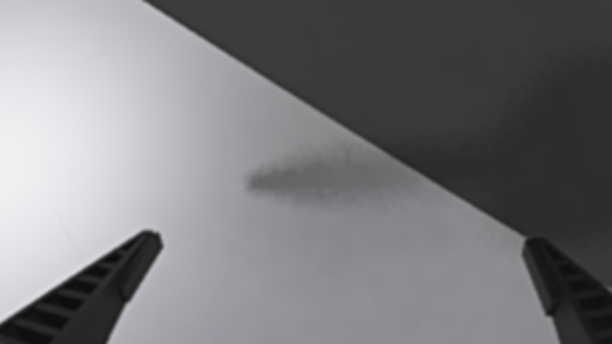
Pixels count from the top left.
Q: Report the depth value at the spot at (82, 210).
A: 5.7 inches
Q: What's the depth of the spot at (210, 330) in this frame?
A: 6.2 inches
Q: Nearer to camera: the spot at (363, 286), or the spot at (533, 80)?
A: the spot at (533, 80)
Q: i need the depth for the spot at (97, 28)
A: 5.0 inches
Q: is the spot at (145, 49) further away than 7 inches from cam
A: no
Q: Tell me how far it is between the spot at (359, 221) and the spot at (97, 28).
A: 4.2 inches
Q: What's the camera's distance to the spot at (359, 221)?
A: 5.7 inches
Q: If you measured straight from the spot at (210, 330) to the spot at (363, 286) with a ruler, what would you get?
A: 2.3 inches
